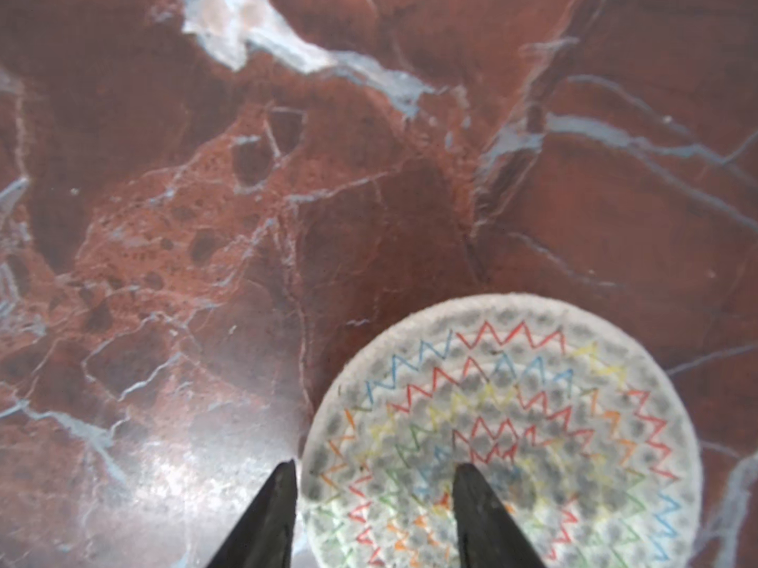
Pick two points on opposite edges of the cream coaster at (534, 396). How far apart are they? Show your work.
Real size ~ 10.3 cm
Edges: (306, 441), (697, 441)
Size in the image = 697 - 306 = 391 px
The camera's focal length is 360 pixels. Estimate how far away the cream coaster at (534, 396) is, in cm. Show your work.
Depth = focal length * real size / size in the image = 360 * 10.3 / 391 = 9.5 cm
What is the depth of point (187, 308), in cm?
10.0
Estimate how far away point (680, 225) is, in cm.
9.2
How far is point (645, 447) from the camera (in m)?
0.09
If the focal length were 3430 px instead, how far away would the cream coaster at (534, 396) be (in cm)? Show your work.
Depth = focal length * real size / size in the image = 3430 * 10.3 / 391 = 90.4 cm
